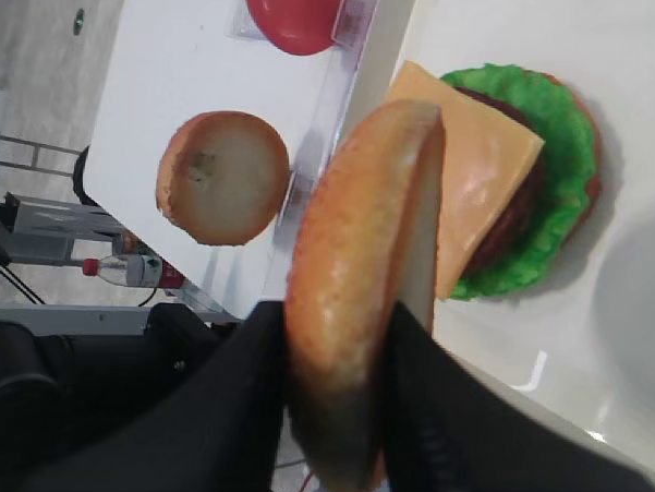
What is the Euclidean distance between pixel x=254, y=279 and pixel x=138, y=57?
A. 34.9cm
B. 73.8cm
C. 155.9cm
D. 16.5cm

A

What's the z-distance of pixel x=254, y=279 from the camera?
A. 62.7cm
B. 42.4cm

B

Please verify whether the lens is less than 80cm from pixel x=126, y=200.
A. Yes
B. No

A

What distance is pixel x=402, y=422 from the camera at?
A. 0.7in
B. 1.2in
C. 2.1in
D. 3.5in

D

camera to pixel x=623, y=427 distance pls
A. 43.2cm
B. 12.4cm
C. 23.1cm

C

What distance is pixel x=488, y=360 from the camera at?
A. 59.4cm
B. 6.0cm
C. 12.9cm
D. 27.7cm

D

